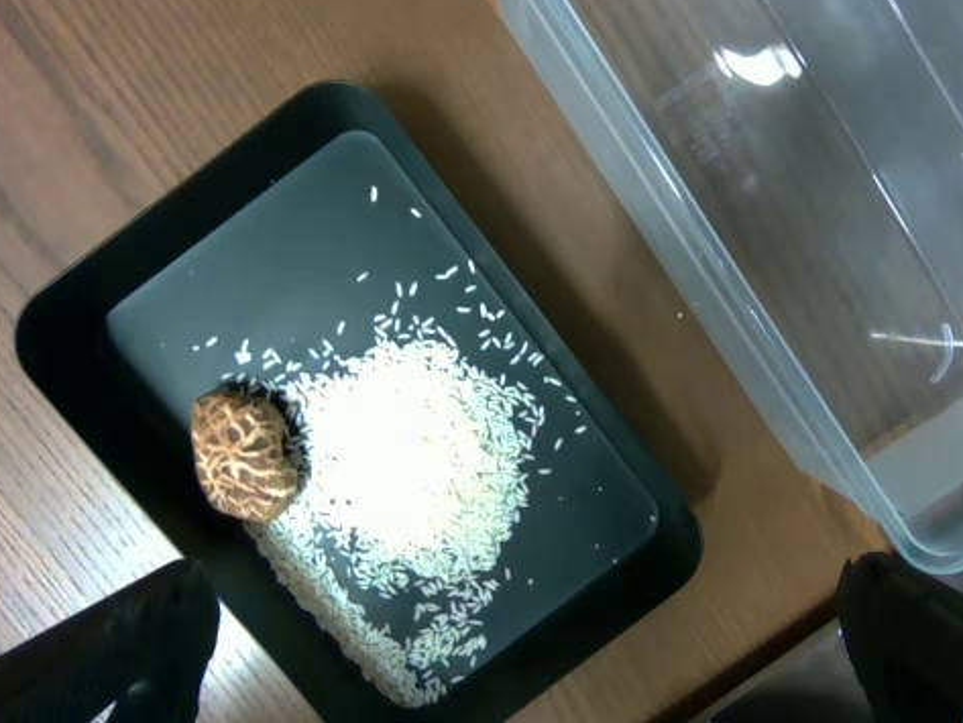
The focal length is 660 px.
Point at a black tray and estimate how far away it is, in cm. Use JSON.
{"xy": [121, 322], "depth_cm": 31.2}
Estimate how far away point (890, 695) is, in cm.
8.5
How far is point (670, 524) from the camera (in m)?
0.33
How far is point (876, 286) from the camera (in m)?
0.34
